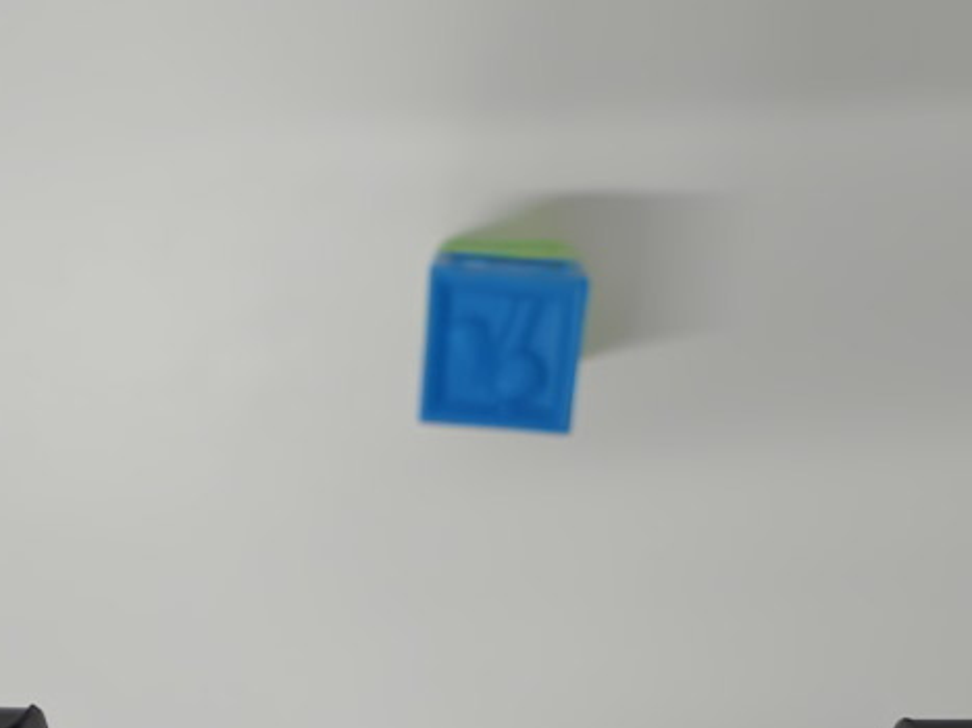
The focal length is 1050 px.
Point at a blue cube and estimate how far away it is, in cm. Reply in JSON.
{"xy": [504, 313], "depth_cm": 35.7}
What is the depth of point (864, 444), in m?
0.475
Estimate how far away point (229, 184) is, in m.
0.447
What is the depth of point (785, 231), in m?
0.450
